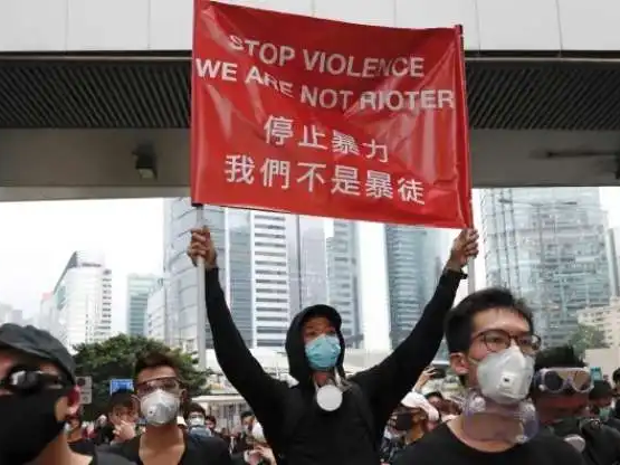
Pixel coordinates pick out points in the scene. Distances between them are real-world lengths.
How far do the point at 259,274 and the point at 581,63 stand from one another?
54577mm

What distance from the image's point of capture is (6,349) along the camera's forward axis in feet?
7.08

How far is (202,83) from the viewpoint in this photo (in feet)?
13.0

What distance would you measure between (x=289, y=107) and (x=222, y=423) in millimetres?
31229

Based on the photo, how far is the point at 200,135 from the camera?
12.5 ft

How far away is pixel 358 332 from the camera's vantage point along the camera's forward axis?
2851 inches

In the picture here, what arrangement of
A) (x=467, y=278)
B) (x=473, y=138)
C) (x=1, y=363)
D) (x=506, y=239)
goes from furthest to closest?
(x=506, y=239) > (x=473, y=138) > (x=467, y=278) > (x=1, y=363)

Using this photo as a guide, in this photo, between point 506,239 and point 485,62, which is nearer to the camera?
point 485,62

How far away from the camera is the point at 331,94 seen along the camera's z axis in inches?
167

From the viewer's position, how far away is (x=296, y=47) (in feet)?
13.7

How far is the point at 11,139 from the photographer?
8.36 metres

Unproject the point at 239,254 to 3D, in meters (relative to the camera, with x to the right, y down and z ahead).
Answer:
(-5.00, 1.55, 60.61)

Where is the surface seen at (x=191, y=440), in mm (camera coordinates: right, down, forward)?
(-556, 980, 4016)

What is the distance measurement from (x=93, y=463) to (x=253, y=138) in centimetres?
202

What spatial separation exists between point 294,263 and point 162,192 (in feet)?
163

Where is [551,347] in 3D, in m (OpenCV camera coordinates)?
(1.18, 0.56, 4.13)

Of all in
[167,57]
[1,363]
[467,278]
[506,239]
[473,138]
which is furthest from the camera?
[506,239]

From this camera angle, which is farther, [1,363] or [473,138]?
[473,138]

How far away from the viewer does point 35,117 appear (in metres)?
7.74

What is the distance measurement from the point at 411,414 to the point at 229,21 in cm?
259

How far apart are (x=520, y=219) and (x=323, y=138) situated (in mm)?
66040

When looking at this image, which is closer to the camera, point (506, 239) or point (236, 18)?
point (236, 18)

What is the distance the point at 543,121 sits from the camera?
785cm
